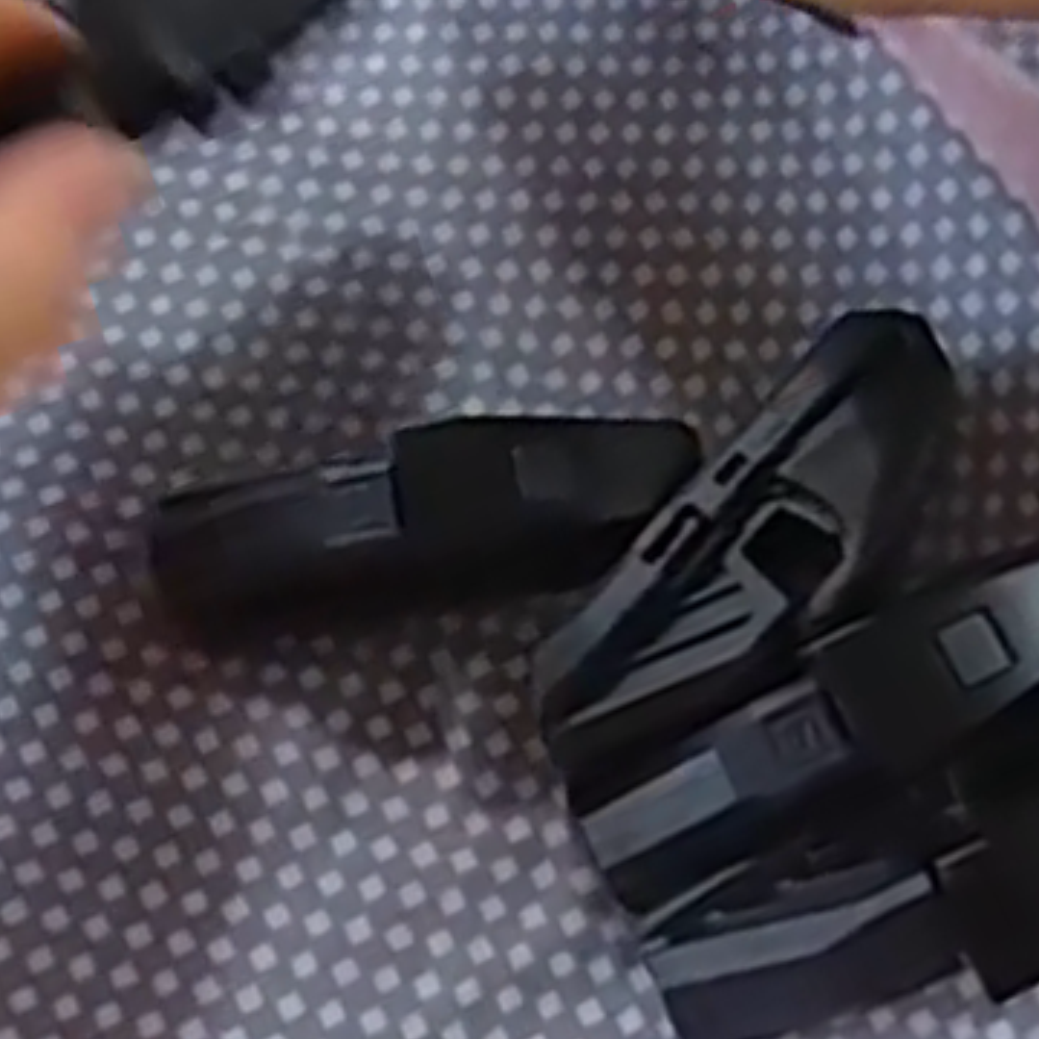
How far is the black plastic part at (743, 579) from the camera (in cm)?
23.8
